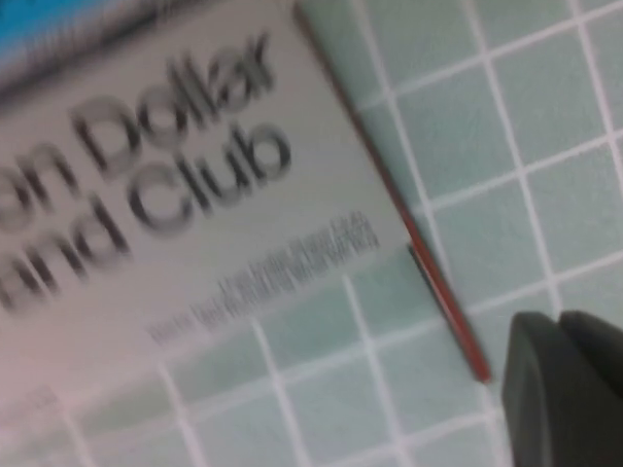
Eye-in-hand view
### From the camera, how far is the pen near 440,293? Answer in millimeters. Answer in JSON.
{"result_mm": 253}

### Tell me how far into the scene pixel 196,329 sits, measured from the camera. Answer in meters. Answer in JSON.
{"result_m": 0.222}

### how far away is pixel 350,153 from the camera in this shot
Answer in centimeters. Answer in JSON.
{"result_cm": 22.0}

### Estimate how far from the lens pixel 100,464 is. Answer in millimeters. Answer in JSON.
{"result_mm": 250}

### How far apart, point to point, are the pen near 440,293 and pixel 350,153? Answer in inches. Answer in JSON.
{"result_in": 2.9}

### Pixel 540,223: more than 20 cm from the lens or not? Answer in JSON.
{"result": true}

